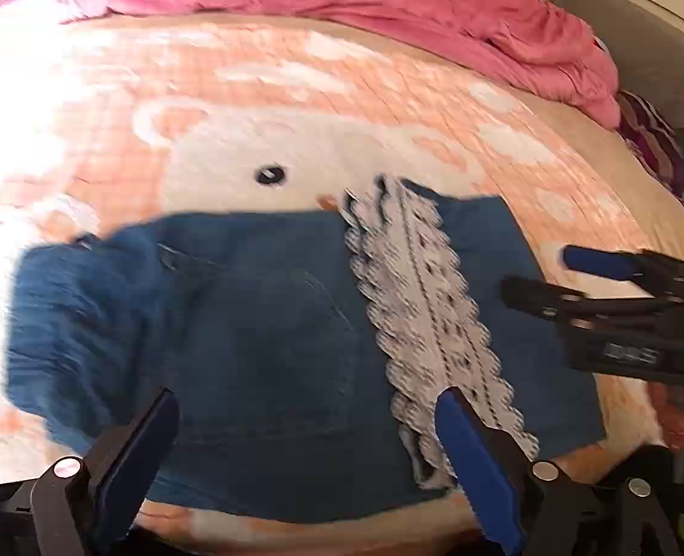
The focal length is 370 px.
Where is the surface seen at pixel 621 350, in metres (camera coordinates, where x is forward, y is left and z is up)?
(0.118, -0.114, -0.027)

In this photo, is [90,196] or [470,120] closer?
[90,196]

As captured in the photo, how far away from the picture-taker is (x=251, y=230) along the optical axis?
0.223 metres

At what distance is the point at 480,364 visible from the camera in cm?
21.1

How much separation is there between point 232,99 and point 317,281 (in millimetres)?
274

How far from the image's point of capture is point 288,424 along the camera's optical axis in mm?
173

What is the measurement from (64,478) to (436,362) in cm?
17.9

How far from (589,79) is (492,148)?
0.815 meters

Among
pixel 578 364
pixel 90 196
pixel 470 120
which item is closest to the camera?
pixel 578 364

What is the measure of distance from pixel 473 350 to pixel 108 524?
0.205 m

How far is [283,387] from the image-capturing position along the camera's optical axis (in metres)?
0.183

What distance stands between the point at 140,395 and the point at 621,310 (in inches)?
8.44

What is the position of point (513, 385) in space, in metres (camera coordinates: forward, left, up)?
(0.210, -0.109, -0.065)

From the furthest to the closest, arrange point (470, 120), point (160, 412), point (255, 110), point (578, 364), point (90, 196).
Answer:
point (470, 120) > point (255, 110) > point (90, 196) > point (578, 364) > point (160, 412)

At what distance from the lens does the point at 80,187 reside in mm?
242

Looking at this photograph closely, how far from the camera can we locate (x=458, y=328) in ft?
0.711

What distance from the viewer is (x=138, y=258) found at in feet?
0.527

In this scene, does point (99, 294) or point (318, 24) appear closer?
point (99, 294)

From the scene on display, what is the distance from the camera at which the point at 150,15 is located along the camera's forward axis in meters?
0.587

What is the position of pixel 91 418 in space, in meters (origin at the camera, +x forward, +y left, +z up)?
(0.117, 0.099, -0.056)

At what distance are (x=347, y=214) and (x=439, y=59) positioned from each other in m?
0.695

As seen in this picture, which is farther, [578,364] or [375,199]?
[375,199]

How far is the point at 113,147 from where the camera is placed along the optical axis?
0.925 feet
